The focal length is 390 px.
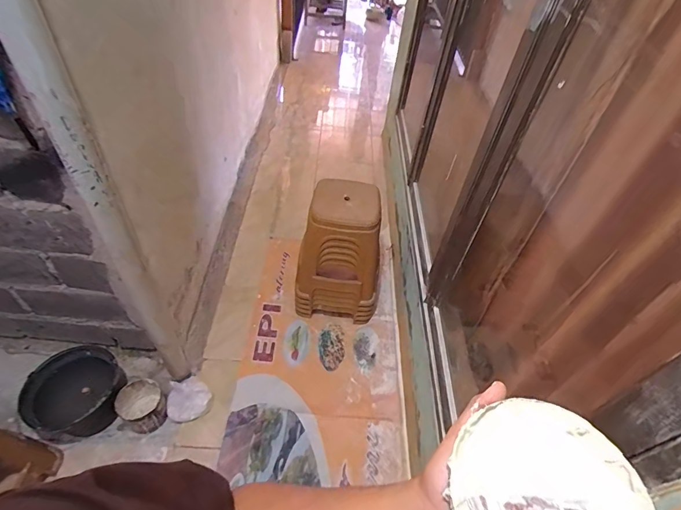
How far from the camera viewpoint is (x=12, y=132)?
2.742 ft

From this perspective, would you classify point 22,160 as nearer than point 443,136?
Yes

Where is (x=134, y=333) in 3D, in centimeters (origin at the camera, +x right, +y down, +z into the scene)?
(-77.9, 29.9, 145.9)

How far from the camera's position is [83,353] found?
1.423 metres

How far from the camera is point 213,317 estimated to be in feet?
5.598

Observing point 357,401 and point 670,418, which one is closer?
point 670,418

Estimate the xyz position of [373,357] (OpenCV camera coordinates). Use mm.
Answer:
(144, 453, 1700)

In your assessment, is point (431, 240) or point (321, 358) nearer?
point (321, 358)

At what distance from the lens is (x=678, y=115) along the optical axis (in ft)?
2.448

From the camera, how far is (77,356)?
4.633ft

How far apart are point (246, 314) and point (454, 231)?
1.028 metres

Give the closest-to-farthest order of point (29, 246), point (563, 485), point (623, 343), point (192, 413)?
point (563, 485) → point (623, 343) → point (29, 246) → point (192, 413)

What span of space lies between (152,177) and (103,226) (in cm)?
18.2

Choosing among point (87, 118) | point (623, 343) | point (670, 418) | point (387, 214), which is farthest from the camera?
point (387, 214)

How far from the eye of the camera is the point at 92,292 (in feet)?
4.134

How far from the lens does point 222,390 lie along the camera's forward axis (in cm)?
150.0

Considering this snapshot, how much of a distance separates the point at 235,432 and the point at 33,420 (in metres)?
0.686

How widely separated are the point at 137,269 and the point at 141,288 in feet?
0.271

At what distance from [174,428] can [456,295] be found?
3.819 ft

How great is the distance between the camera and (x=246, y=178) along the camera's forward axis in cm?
239.2

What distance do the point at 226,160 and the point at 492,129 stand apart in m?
1.640

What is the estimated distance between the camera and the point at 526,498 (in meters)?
0.295

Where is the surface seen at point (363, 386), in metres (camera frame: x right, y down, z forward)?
(0.096, 0.550, 1.610)
